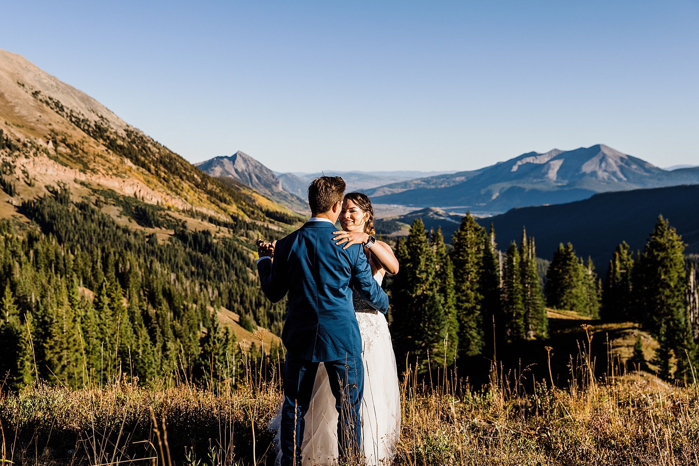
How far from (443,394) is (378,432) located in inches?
133

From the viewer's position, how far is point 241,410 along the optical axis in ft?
17.4

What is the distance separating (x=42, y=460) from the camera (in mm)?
4023

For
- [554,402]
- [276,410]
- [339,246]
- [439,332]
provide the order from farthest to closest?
[439,332] > [554,402] > [276,410] > [339,246]

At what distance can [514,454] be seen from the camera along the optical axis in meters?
3.92

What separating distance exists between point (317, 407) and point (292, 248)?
1.50 metres

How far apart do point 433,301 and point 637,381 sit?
27601mm

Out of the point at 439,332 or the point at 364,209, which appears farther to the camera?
the point at 439,332

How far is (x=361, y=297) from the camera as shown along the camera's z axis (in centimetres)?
414

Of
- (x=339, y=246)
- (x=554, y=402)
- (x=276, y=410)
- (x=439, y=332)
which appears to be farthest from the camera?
(x=439, y=332)

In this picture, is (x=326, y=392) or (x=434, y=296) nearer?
(x=326, y=392)

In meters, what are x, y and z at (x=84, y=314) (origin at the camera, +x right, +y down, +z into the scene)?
(-28.69, 8.80, 45.19)

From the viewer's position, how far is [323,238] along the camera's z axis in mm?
3658

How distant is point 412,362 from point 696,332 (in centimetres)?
3739

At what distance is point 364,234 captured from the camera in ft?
12.7

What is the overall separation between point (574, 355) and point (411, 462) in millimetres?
37446

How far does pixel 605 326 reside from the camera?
46156 mm

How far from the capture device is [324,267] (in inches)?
142

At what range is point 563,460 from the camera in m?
4.01

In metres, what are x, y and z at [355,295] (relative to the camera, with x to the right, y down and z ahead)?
(0.06, 0.63, 4.20)

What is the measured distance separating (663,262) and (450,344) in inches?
831

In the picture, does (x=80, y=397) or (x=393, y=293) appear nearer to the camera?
(x=80, y=397)

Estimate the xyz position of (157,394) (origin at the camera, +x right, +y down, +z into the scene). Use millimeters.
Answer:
(-2784, 2352, 6055)
